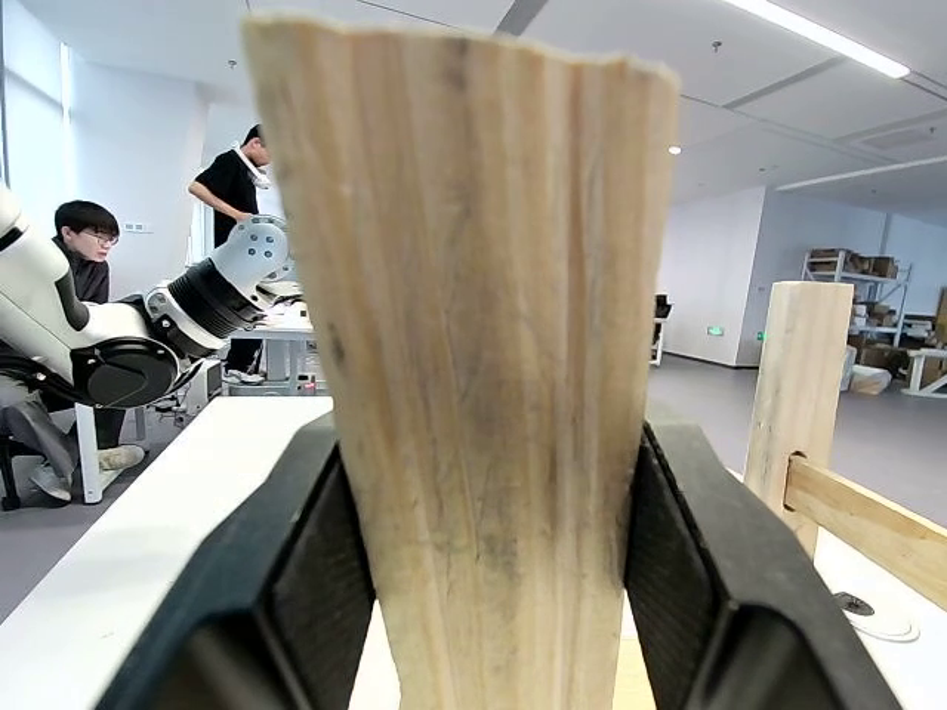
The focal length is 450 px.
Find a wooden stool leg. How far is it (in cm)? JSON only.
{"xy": [474, 372], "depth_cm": 6.1}
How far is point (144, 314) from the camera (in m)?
0.357
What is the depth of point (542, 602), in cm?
7.5
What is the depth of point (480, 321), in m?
0.060
